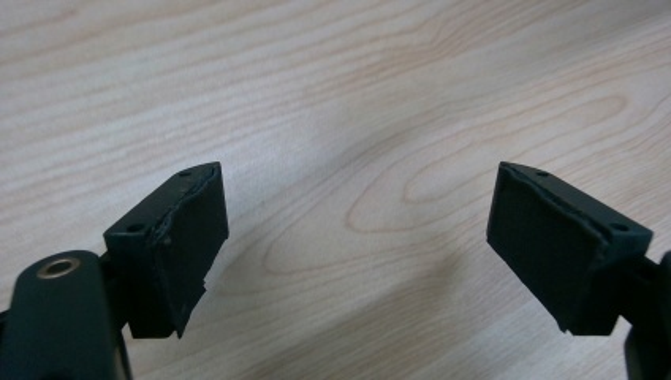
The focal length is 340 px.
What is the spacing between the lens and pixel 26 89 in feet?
0.402

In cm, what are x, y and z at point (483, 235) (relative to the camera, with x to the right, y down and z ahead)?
(5.0, 1.5, 11.4)

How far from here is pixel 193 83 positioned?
0.128 meters

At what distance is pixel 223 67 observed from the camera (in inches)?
5.16

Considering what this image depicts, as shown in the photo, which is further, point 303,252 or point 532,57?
point 532,57

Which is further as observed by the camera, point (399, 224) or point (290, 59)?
point (290, 59)

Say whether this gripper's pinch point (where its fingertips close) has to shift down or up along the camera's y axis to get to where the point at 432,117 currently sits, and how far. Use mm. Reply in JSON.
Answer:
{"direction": "up", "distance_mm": 33}

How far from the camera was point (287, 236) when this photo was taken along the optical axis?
110mm

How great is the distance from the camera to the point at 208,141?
12.0 cm

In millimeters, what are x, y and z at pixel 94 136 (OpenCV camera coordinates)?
(-83, -18, 118)

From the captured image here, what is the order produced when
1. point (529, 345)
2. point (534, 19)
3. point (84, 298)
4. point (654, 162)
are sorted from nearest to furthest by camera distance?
point (84, 298) < point (529, 345) < point (654, 162) < point (534, 19)

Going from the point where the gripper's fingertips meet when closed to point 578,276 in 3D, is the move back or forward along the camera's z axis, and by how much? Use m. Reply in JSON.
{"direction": "back", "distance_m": 0.041}

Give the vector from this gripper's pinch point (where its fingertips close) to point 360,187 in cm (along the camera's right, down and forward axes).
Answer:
(-0.2, -0.7, 0.4)

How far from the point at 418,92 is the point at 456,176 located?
0.037 metres

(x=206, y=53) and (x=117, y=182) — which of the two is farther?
(x=206, y=53)

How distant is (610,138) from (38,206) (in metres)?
0.203

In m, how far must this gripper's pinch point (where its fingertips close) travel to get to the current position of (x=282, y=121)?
0.045

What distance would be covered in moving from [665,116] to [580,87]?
34 mm

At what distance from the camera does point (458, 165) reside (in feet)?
0.400

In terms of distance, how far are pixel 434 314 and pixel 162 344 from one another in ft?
0.265

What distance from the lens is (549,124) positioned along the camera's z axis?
5.16 inches

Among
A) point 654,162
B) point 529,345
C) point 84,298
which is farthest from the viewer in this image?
point 654,162

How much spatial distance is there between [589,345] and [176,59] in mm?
171

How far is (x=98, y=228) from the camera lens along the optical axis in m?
0.108

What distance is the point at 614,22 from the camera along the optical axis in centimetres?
15.4

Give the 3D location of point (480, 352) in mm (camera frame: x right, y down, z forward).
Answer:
(44, 49, 101)

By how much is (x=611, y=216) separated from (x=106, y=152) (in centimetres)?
14.3
